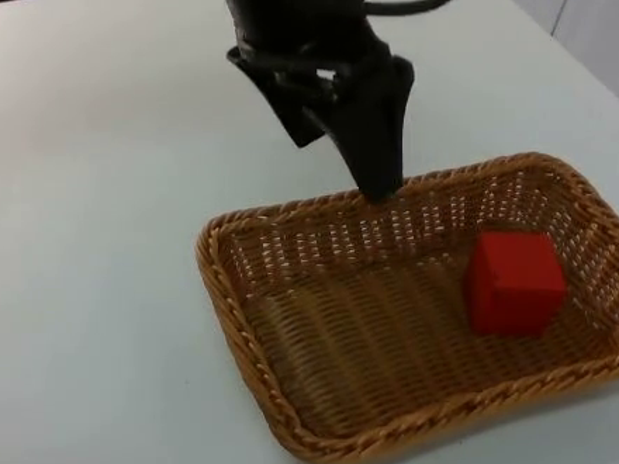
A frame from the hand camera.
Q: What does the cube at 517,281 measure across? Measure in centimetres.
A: ~6.7 cm.
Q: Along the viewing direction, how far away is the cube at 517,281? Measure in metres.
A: ~0.552 m.
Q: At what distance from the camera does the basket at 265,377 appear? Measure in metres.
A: ~0.496 m.
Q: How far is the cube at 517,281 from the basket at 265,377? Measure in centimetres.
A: ~18.0 cm.
